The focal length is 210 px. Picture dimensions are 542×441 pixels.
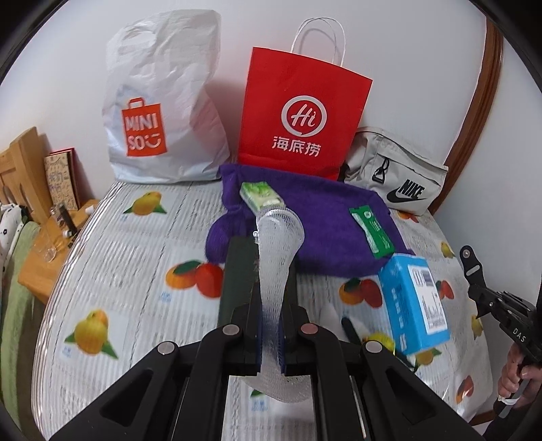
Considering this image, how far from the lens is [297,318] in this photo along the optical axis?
83 mm

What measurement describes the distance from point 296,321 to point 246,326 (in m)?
0.021

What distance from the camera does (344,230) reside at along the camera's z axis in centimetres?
37.8

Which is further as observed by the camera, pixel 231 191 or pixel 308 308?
pixel 231 191

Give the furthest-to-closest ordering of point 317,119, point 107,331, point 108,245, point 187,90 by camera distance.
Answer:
point 317,119, point 108,245, point 187,90, point 107,331

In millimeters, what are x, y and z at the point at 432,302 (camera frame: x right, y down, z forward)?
(251, 101, 233)

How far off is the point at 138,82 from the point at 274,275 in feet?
1.068

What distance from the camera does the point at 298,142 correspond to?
38.1 cm

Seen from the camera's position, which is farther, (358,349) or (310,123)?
(310,123)

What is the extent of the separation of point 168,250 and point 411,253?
43.1cm

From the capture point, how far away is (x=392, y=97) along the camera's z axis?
1.287 ft

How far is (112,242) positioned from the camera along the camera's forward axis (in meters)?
0.264

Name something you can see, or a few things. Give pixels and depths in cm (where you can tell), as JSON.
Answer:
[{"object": "fuzzy purple cloth", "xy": [305, 217]}, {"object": "red paper bag", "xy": [301, 115], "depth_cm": 33.9}, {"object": "white foam mesh sleeve", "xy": [276, 244]}, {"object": "pale green tissue pack", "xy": [259, 197], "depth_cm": 34.8}, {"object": "white plastic bag", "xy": [163, 115], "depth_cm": 24.6}, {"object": "fruit-print cover", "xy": [136, 271], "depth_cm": 24.6}]

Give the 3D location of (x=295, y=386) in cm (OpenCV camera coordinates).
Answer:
(1.5, 8.2, 9.1)

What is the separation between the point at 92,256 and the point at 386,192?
0.617 meters

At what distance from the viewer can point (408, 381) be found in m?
0.042

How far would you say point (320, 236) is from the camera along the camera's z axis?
0.355 metres

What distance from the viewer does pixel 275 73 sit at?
280 millimetres
